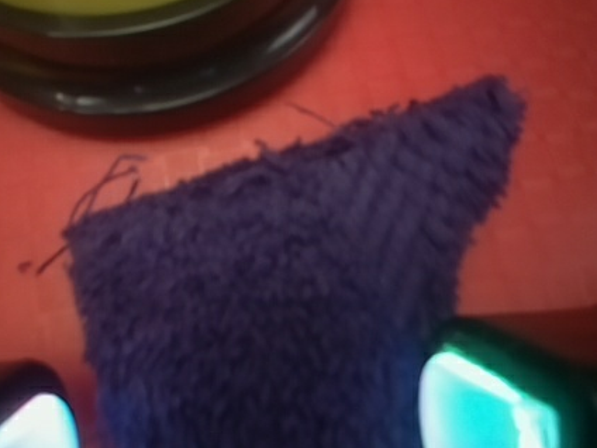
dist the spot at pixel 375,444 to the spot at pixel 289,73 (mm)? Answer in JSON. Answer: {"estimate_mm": 68}
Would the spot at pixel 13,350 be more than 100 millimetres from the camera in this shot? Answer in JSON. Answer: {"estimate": false}
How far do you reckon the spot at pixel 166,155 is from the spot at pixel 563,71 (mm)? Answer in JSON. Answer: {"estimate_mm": 85}
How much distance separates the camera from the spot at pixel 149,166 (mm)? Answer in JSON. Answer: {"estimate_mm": 86}
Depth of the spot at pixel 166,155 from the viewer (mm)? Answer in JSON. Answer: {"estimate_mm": 86}
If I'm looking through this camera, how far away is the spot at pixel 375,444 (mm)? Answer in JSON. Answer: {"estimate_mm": 70}
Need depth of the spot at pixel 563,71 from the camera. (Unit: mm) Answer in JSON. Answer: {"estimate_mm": 101}
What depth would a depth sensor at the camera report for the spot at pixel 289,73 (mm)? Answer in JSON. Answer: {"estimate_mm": 92}
